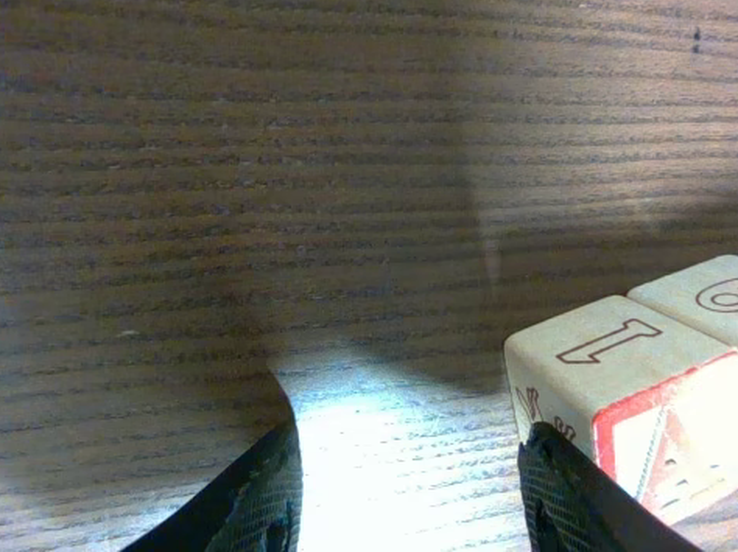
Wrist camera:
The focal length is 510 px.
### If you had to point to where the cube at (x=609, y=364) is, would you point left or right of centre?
right

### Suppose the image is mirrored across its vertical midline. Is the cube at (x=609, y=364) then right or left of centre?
left

